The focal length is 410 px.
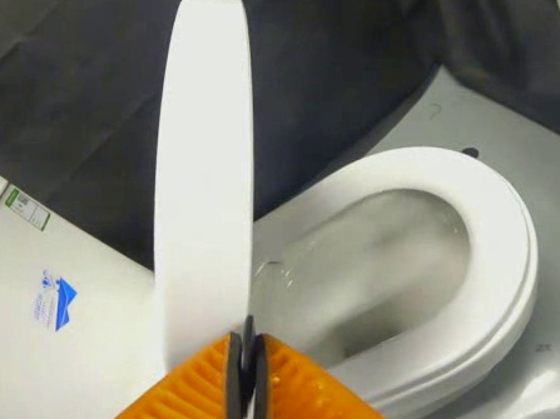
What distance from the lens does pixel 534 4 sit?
69.3 centimetres

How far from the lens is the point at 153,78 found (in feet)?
3.130

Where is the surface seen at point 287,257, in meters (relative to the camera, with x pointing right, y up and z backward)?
(0.010, -0.073, -0.541)

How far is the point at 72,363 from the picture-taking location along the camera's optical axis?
36.3 cm

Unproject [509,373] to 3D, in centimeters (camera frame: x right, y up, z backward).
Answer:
(37.2, -31.5, -54.2)

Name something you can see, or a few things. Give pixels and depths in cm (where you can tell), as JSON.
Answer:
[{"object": "tank", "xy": [4, 302], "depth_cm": 34.0}, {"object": "white oval seat", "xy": [499, 264], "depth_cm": 31.6}, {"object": "toilet lid", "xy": [202, 164]}]

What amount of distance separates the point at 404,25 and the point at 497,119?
1.482ft

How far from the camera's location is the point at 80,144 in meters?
0.965

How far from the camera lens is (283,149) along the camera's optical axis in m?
1.166

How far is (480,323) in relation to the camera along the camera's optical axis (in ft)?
0.957

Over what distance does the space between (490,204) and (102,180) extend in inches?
37.67

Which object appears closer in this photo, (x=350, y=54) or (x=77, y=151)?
(x=77, y=151)

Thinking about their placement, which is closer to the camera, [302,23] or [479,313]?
[479,313]

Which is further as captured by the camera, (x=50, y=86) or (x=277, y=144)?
(x=277, y=144)

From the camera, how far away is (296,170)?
1215 millimetres

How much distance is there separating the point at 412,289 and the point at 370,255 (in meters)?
0.080

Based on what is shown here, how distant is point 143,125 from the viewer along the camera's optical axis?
39.49 inches

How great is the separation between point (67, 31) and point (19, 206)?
26.13 inches
